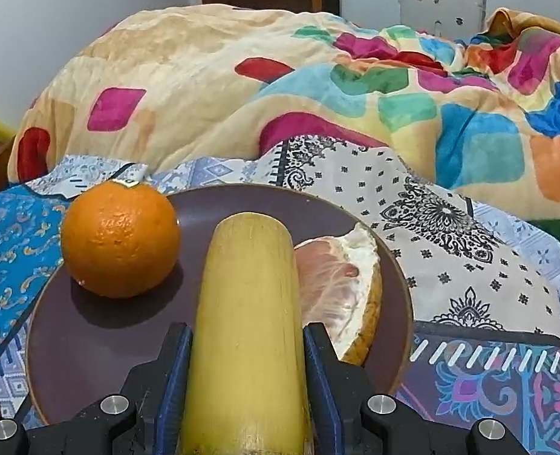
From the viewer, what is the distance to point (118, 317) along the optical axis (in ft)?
0.61

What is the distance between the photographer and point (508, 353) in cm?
16.0

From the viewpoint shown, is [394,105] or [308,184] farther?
[394,105]

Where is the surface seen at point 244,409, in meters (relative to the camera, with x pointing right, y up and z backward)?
(-0.008, -0.045, -0.085)

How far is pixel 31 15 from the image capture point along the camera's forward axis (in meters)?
1.10

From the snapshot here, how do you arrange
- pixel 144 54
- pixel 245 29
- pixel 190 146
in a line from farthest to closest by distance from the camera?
pixel 245 29 > pixel 144 54 > pixel 190 146

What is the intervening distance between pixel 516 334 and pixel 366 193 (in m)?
0.18

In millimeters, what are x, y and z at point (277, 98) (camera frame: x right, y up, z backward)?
(0, 143, -399)

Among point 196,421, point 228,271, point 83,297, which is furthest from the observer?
point 83,297

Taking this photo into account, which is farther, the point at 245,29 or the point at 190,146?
the point at 245,29

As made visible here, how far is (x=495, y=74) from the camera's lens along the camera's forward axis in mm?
706

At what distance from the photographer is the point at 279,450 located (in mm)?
79

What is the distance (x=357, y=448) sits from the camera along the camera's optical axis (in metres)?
0.07

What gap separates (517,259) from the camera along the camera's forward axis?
0.22m

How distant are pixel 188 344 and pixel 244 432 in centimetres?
3.5

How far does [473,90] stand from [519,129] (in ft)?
0.31

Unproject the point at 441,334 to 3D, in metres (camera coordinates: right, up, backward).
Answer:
(0.085, -0.054, -0.175)

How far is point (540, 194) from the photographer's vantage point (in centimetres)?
34.8

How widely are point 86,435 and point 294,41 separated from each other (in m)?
0.72

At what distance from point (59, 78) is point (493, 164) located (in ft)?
2.41

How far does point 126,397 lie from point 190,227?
168 millimetres

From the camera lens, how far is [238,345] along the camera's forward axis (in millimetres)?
100

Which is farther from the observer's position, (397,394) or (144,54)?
(144,54)
